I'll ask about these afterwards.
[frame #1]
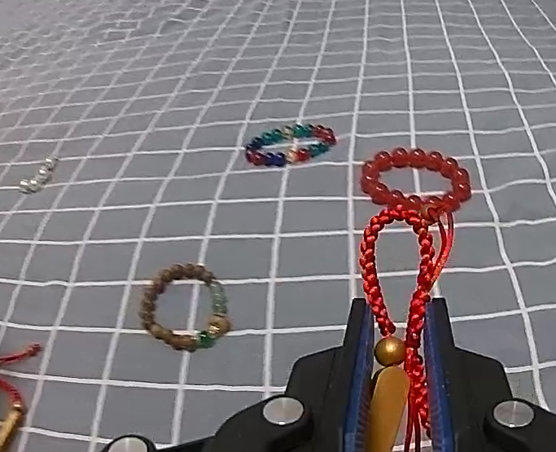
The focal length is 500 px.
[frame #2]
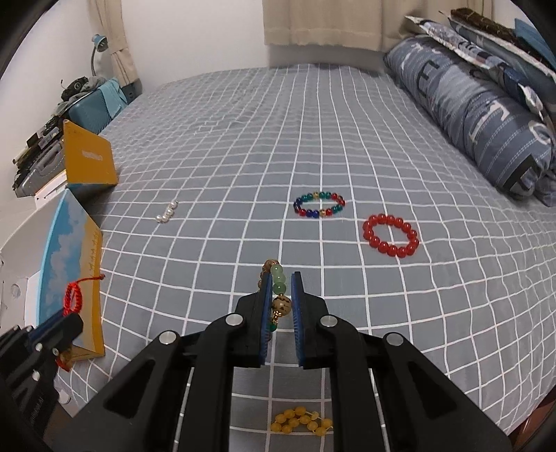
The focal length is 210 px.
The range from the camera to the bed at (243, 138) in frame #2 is 47.9 cm.
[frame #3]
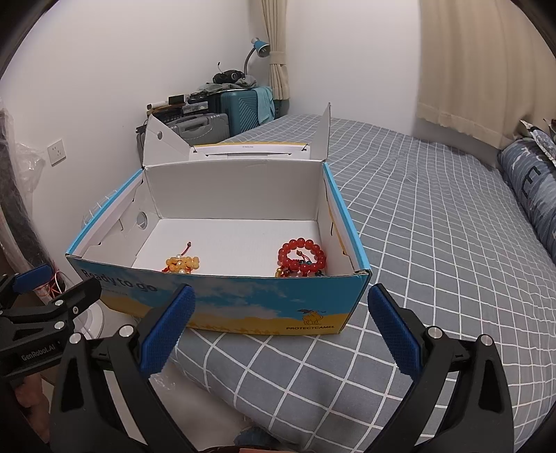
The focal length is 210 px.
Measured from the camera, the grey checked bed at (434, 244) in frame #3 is 35.1 cm away.
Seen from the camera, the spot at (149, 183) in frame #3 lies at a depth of 35.0 cm.
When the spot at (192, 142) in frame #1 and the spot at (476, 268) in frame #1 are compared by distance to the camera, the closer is the spot at (476, 268) in frame #1.
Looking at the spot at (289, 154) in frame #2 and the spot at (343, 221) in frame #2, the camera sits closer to the spot at (343, 221) in frame #2.
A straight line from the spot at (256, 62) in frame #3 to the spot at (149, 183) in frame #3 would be 136.0 cm long.
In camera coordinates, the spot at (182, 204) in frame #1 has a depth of 38.1 cm.
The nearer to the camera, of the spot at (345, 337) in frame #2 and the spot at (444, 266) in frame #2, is the spot at (345, 337) in frame #2.
